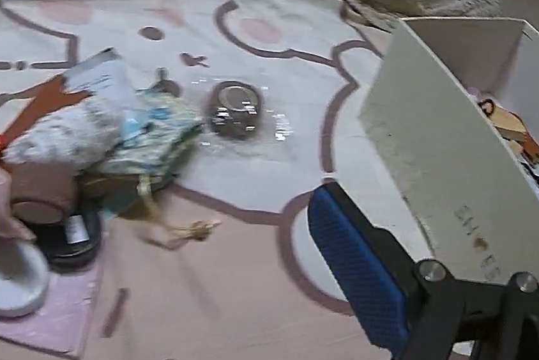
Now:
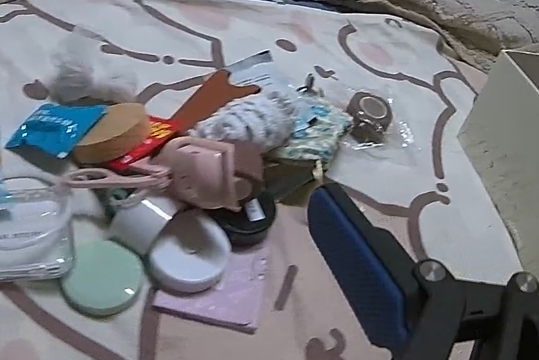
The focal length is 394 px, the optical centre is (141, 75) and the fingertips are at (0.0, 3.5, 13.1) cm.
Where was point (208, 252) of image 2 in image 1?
[23, 278]
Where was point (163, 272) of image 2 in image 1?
out of view
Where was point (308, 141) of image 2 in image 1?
[134, 152]
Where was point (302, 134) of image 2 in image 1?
[132, 143]
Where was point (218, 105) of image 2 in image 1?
[35, 120]
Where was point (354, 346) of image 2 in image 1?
out of view
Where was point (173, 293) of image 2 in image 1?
out of view
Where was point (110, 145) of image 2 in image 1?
out of view
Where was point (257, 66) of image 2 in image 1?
[101, 65]
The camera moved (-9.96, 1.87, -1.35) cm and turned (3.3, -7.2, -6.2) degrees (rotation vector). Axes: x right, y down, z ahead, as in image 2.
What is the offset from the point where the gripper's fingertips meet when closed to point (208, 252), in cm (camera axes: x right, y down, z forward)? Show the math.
Same point in image 1: (23, 278)
Lens distortion: too large to triangulate
Estimated depth ≈ 22.2 cm
Right of the camera ≈ 4.1 cm
Down from the camera ≈ 10.8 cm
From the fingertips = (right, down, depth) − fingertips = (4.1, 10.8, 22.2) − (0.0, 3.5, 13.1) = (4.1, 7.3, 9.1) cm
Between the fingers? no
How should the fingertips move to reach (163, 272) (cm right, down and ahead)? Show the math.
Same point in image 1: out of view, so can't triangulate
Estimated depth ≈ 20.9 cm
Right of the camera ≈ 1.3 cm
Down from the camera ≈ 11.5 cm
From the fingertips = (right, down, depth) − fingertips = (1.3, 11.5, 20.9) − (0.0, 3.5, 13.1) = (1.3, 8.0, 7.8) cm
Between the fingers? no
